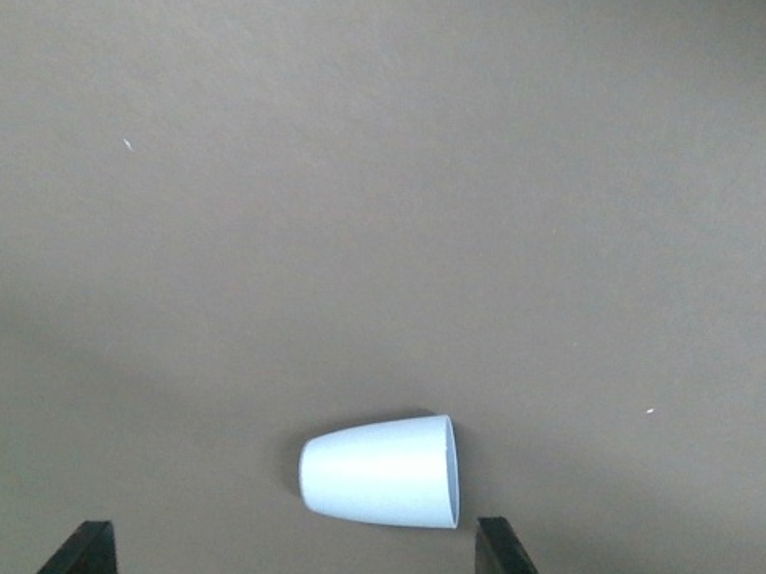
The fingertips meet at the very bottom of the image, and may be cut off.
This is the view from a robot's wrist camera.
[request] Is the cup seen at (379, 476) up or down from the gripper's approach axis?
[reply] down
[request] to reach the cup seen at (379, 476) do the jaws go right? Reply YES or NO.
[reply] YES
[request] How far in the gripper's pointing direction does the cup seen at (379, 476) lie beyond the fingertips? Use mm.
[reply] 249 mm
